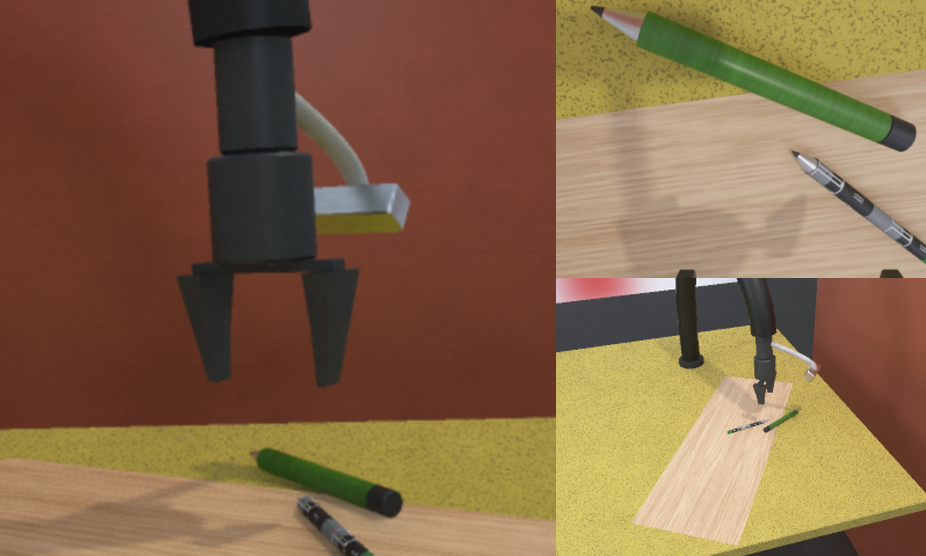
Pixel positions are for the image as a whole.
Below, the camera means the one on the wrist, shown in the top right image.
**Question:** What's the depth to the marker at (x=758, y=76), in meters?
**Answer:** I'd estimate 0.145m.

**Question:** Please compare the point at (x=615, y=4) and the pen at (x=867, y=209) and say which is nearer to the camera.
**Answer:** The point at (x=615, y=4).

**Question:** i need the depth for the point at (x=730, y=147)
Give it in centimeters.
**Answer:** Roughly 18.0cm from the viewpoint.

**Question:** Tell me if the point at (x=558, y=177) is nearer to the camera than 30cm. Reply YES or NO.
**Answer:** YES

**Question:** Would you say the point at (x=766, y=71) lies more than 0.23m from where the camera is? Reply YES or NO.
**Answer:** NO

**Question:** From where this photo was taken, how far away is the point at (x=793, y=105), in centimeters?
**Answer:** Its depth is about 15.2cm.

